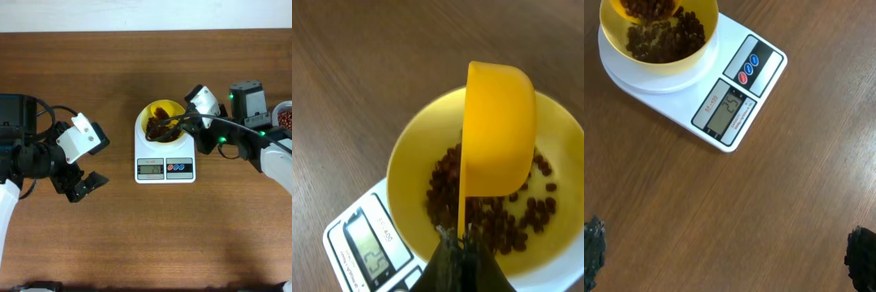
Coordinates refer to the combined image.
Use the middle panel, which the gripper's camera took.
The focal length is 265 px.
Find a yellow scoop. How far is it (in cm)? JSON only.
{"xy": [498, 121], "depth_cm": 11.0}
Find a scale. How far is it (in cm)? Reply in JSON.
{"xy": [367, 248], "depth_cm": 20.9}
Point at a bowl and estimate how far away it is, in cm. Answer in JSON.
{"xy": [408, 154], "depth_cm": 17.5}
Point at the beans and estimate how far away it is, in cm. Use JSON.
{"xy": [449, 190], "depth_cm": 18.5}
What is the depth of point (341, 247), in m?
0.21
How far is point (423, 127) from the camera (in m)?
0.18
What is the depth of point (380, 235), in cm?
21.0
